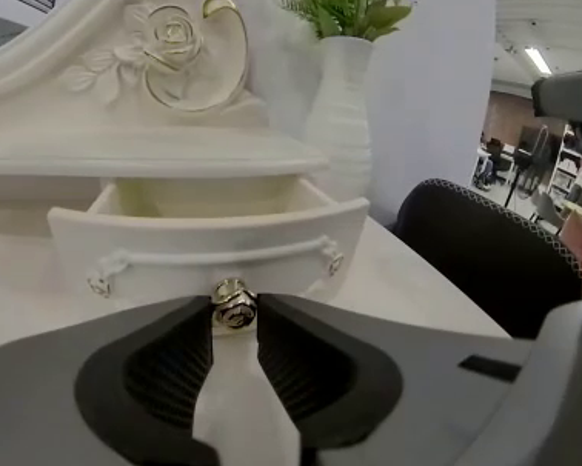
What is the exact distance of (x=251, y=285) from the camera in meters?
0.121

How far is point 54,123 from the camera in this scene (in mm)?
152

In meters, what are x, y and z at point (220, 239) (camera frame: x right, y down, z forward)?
(-0.031, 0.003, 0.103)

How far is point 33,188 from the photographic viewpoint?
162 mm

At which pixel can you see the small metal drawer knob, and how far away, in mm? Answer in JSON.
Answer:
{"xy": [233, 308], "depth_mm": 107}

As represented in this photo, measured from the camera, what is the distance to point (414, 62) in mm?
352

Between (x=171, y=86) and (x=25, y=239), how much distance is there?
8.96 inches

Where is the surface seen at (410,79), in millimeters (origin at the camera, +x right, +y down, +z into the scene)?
(239, -269, 367)

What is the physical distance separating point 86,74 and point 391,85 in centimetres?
46.4

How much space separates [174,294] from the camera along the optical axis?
4.22 inches

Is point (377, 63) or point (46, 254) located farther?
point (377, 63)

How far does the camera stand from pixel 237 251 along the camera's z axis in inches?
4.30

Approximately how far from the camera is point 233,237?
10.5 cm

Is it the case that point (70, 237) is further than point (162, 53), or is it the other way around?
point (162, 53)

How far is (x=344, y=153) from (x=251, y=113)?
122mm

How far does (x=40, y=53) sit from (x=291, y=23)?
0.311 m

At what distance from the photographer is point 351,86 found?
21.6 cm

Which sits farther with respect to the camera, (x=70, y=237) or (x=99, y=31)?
(x=99, y=31)
